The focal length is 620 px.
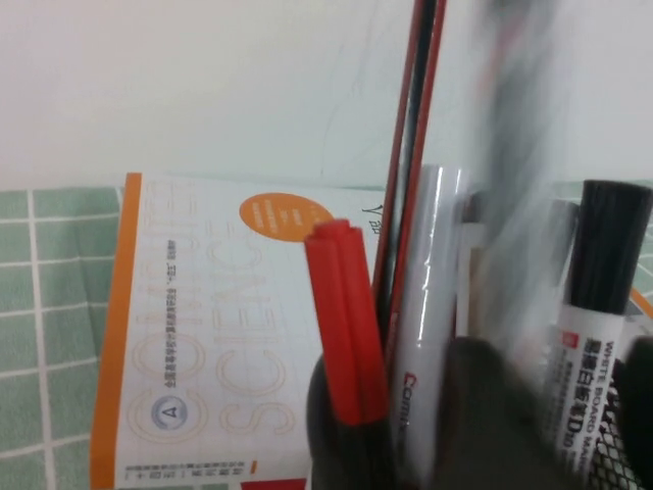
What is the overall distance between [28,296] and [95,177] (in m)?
0.112

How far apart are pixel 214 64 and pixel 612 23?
308 mm

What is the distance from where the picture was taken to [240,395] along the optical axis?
222 millimetres

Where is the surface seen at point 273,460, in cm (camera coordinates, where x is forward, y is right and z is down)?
(20.8, -1.5, 7.0)

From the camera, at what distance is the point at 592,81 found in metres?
0.498

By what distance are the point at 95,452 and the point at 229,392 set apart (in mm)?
48

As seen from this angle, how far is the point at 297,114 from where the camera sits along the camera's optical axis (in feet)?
1.350

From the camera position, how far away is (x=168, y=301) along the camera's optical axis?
0.259m

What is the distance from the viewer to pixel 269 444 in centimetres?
20.9

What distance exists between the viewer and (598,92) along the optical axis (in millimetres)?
508

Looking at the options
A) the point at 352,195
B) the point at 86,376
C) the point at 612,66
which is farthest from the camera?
the point at 612,66

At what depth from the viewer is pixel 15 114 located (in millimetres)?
346

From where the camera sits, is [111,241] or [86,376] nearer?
[86,376]

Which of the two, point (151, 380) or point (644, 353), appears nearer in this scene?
point (644, 353)

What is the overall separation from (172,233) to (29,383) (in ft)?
0.310

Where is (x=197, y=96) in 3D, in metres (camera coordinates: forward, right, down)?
(0.379, -0.075, -0.096)

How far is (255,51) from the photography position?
377mm
